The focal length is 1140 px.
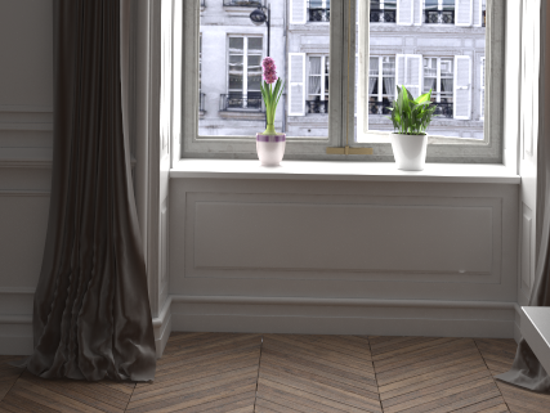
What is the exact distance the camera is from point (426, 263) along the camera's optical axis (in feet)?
16.2

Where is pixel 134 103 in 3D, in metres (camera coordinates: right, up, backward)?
(-0.55, 0.40, -4.45)

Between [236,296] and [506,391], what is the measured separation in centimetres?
123

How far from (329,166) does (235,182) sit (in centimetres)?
43

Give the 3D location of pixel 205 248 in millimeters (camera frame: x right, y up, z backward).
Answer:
(-296, -175, -4937)

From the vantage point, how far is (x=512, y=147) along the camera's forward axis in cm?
495

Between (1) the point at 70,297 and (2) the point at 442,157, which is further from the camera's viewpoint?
(2) the point at 442,157

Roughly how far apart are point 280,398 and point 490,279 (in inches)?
47.7

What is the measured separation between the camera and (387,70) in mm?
7951

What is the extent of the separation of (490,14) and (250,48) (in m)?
2.98

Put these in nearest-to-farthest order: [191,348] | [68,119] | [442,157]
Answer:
[68,119], [191,348], [442,157]

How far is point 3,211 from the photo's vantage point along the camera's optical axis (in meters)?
4.57

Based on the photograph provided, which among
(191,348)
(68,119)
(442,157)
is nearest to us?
(68,119)

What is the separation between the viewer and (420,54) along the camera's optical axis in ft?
26.0

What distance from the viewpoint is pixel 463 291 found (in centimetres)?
494

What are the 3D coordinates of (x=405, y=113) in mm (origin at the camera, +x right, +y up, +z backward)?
(561, 398, -4909)

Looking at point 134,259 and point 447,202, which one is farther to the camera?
point 447,202

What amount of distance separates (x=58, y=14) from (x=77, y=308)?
3.68 ft

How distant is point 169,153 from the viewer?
4833 mm

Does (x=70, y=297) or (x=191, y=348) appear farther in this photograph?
(x=191, y=348)

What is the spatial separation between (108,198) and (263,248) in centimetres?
82

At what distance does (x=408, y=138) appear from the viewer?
489 cm

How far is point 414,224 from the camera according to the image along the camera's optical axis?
4898 mm
